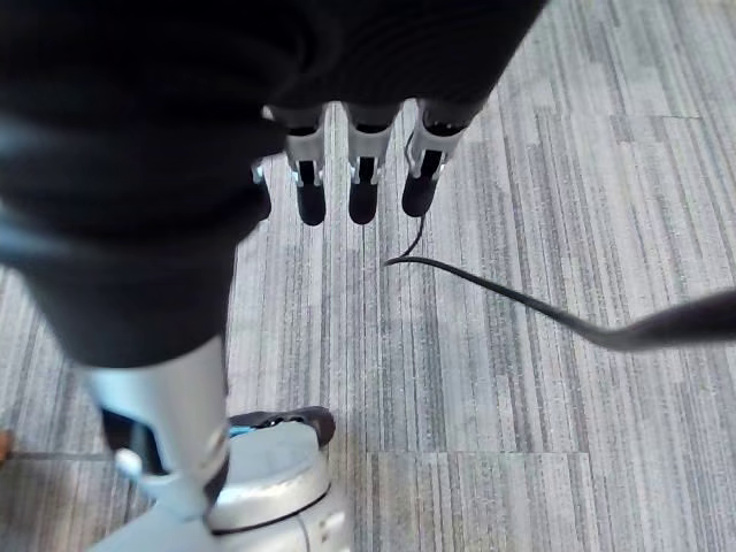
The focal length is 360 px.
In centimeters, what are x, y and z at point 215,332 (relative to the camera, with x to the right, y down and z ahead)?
(-3.0, 0.7, 7.4)

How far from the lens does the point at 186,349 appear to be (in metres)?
0.071

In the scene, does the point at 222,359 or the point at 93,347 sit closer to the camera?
the point at 93,347

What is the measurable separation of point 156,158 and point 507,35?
6.4 cm

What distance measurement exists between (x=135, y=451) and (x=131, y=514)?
0.440 metres

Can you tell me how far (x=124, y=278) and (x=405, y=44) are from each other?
0.061 meters

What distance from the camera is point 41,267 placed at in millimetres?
51

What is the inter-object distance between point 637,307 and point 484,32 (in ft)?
1.710

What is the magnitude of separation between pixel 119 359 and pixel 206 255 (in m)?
0.025

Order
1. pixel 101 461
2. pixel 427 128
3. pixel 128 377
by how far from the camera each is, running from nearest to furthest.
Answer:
pixel 128 377
pixel 427 128
pixel 101 461

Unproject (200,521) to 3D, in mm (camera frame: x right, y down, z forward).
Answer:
(-95, 135, 217)

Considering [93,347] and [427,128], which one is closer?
[93,347]

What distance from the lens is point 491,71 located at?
76 mm

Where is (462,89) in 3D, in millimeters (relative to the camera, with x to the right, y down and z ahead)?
(23, -46, 79)

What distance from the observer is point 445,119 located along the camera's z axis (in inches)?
4.07

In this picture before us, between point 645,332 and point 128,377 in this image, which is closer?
point 128,377

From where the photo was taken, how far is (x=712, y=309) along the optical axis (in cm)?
9.4

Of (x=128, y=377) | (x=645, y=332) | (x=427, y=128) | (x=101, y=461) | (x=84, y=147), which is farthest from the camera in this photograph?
(x=101, y=461)

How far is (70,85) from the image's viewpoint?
0.133 ft

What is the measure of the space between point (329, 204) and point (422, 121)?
0.394 meters

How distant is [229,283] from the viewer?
0.237 feet

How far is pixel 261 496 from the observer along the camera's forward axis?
0.230 meters

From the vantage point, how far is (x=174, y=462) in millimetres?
90
